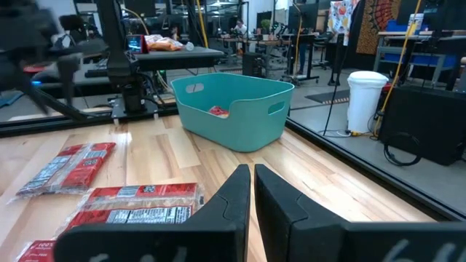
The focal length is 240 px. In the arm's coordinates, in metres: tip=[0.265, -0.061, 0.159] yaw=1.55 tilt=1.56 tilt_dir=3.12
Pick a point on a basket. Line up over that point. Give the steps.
Basket: pixel (233, 109)
Going straight down, the gripper lands: below the picture
Offset right in the picture ≈ -0.010 m
Offset up in the picture ≈ 0.343 m
Picture right, in the arm's axes = (cos(yaw), sin(yaw)) = (cos(1.55), sin(1.55)) = (0.021, 1.000)
Picture up, in the arm's axes = (-sin(yaw), cos(yaw)) = (-1.000, 0.021)
Move = offset right × picture right + offset up × picture up = -0.010 × (0.021, 1.000) + 0.343 × (-1.000, 0.021) = (-0.343, -0.003) m
Goal = tip + move = (0.265, -0.061) + (-0.343, -0.003) = (-0.078, -0.064) m
Distance to move = √((-0.343)² + (-0.003)²) = 0.343 m
Lined up already (within 0.02 m)? 0.343 ≥ 0.02, so no
